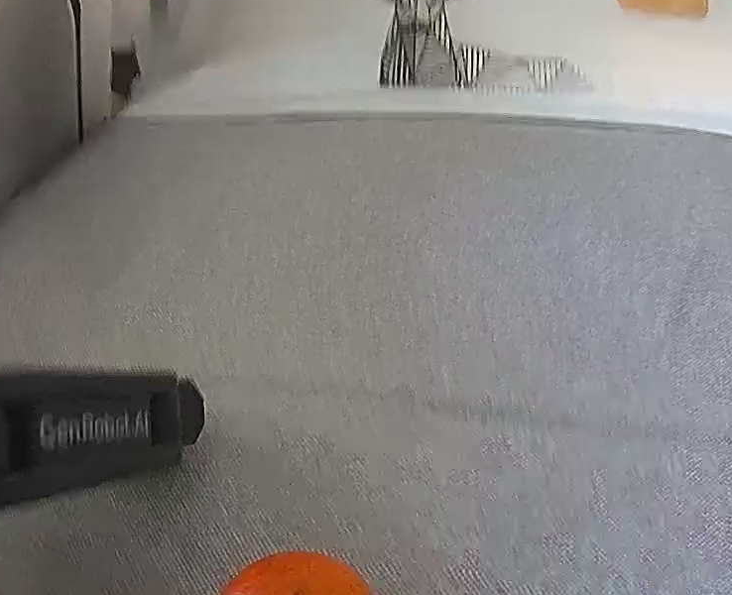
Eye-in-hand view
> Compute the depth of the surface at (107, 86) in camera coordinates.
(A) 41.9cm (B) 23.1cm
A
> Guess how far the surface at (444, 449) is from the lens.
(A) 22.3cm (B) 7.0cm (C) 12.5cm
A
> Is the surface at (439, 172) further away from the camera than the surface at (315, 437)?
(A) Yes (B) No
A
